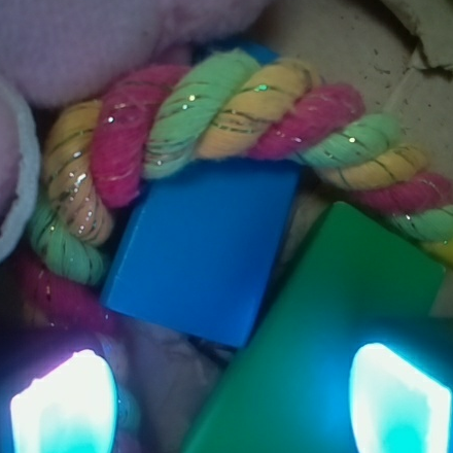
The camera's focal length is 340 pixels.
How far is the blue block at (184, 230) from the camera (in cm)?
7.1
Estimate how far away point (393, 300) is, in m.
0.077
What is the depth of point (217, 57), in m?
0.061
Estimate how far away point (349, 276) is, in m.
0.076
